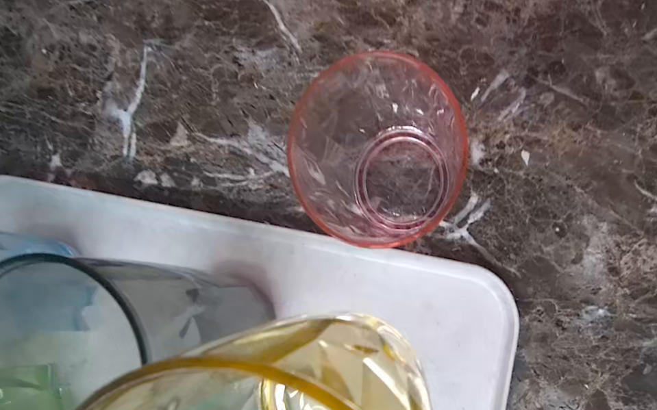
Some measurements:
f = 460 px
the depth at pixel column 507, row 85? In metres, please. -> Approx. 0.287 metres.
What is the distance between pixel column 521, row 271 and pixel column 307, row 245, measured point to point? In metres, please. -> Approx. 0.140 metres.
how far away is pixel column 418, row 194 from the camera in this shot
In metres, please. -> Approx. 0.297 metres.
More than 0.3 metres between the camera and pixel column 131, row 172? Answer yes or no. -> Yes.
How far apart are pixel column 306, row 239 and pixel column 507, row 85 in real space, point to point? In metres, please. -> Approx. 0.159 metres.
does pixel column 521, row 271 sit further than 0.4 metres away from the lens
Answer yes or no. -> No.
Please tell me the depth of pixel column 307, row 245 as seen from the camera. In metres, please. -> Approx. 0.312 metres.
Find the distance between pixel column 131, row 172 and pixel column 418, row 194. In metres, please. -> Approx. 0.197 metres.
